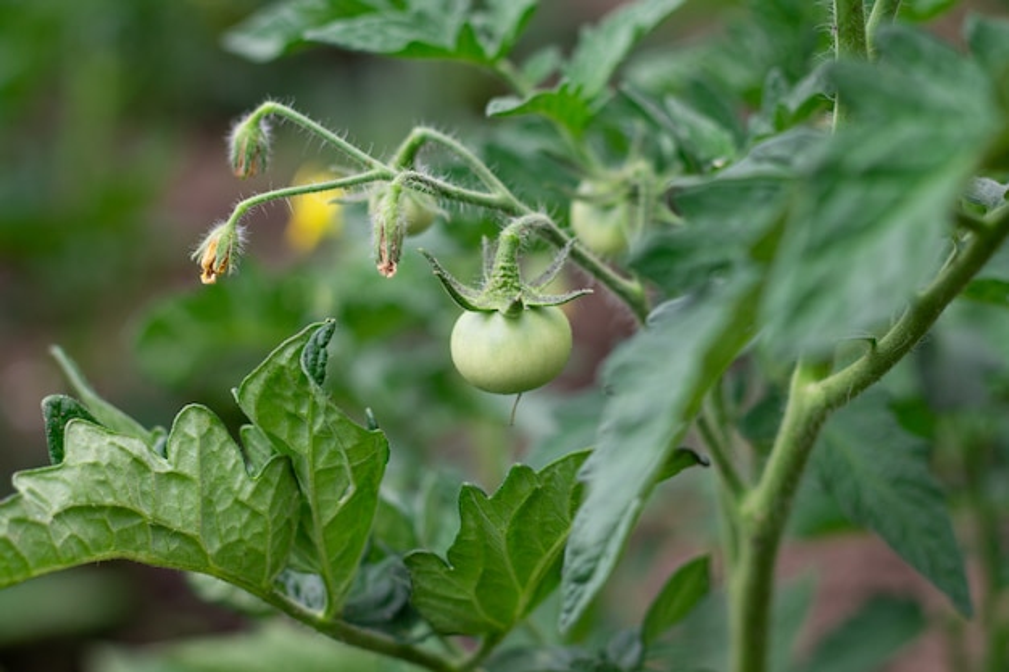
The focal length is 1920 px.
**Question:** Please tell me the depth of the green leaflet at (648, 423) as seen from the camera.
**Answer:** 0.274 m from the camera.

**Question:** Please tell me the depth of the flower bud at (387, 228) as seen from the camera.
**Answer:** 0.330 m from the camera.

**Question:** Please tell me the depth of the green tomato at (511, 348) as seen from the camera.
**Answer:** 0.331 m from the camera.

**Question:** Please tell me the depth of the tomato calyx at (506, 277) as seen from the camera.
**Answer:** 0.336 m from the camera.

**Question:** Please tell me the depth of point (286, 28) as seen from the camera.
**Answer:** 0.439 m from the camera.

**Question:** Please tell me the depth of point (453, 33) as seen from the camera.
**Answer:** 0.399 m from the camera.

